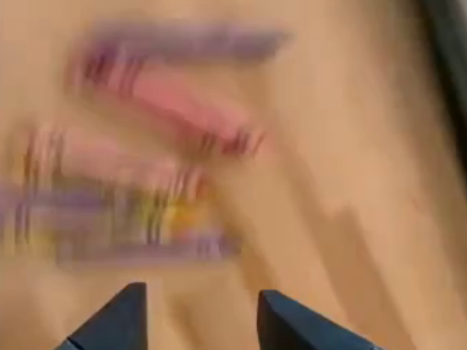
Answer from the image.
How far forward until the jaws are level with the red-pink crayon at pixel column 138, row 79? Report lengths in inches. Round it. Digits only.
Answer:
5
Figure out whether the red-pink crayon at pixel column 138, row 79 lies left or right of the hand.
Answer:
left
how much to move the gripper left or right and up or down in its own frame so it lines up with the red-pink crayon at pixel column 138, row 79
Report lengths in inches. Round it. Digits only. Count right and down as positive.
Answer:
[-1, -2]
